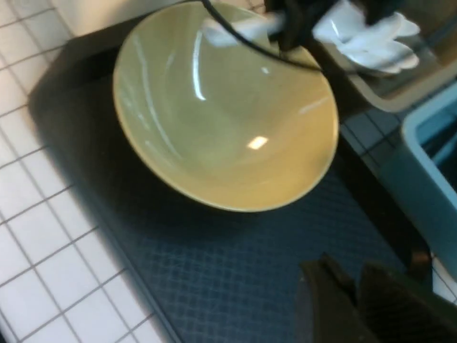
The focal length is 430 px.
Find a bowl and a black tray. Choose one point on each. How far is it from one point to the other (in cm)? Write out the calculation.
Bowl: pixel (223, 124), depth ≈ 46.2 cm
Black tray: pixel (232, 266), depth ≈ 42.1 cm
Gap in the image plane ≈ 14.4 cm
Depth gap = 46.2 − 42.1 = 4.1 cm
Total distance = √(gap in the image plane² + depth gap²) = √(14.4² + 4.1²) = 15.0 cm
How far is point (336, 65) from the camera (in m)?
0.444
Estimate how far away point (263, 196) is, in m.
0.386
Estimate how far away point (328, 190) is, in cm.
48.7
